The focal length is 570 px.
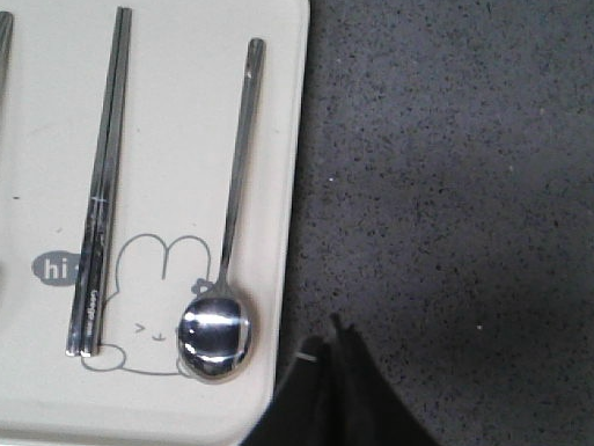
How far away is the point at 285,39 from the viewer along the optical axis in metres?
0.319

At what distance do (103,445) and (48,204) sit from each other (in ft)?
0.409

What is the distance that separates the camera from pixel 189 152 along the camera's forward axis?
1.016 feet

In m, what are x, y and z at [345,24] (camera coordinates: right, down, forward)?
(0.028, -0.112, 0.323)

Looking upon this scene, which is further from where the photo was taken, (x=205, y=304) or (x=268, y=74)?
(x=268, y=74)

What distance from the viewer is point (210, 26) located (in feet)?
1.059

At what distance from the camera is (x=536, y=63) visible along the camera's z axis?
1.036 ft

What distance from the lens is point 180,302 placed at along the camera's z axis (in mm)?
294

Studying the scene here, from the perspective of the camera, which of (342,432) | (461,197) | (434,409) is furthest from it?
(461,197)

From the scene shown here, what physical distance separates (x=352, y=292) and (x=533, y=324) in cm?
9.4

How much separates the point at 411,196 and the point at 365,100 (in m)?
0.060

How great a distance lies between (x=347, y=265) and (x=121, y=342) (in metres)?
0.121

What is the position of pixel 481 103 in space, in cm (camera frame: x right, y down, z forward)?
(10.2, -6.6, 31.2)

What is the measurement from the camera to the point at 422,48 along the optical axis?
31.9cm

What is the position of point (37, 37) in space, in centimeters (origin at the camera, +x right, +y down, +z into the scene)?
(-14.3, -10.2, 32.4)

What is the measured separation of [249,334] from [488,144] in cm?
16.3

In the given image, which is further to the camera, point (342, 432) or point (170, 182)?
point (170, 182)

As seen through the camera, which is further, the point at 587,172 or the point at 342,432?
the point at 587,172

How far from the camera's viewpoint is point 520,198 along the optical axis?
0.988 feet

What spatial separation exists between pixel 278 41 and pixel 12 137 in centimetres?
15.2

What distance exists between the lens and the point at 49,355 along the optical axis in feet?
0.956

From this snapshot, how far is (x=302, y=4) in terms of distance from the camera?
313 mm

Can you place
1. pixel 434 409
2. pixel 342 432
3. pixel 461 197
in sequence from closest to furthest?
pixel 342 432 < pixel 434 409 < pixel 461 197
